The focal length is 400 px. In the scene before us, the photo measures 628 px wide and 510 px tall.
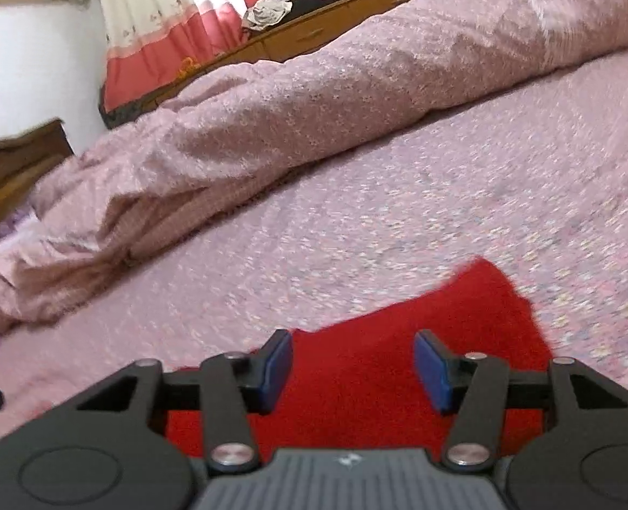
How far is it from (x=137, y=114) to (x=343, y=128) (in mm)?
2150

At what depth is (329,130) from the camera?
0.557 m

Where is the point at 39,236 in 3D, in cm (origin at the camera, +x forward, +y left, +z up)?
(65.6, 54.2, 3.1)

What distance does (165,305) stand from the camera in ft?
1.538

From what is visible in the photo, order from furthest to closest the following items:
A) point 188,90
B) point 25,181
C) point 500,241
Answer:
point 25,181 → point 188,90 → point 500,241

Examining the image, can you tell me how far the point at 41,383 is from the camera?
45.9 cm

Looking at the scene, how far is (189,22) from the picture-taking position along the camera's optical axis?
2.166m

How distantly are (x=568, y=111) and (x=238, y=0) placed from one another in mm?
2548

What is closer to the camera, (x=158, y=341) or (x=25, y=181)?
(x=158, y=341)

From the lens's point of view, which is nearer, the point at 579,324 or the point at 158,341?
the point at 579,324

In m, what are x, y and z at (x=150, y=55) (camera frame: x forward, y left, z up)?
(2.205, 1.076, 1.259)

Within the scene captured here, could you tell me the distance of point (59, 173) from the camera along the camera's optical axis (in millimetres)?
1015

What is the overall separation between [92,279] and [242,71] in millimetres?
641

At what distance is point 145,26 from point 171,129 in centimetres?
221.2

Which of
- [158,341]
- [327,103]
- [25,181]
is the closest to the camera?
[158,341]

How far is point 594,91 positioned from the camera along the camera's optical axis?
15.66 inches

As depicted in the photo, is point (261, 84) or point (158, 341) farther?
point (261, 84)

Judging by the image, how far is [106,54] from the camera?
7.090 feet

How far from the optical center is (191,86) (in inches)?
42.12

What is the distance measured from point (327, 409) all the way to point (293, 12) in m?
2.393

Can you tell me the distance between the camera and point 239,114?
1.814 ft

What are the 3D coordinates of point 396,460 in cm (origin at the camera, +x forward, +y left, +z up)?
(5.6, -1.2, -3.2)

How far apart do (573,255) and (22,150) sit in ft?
6.929
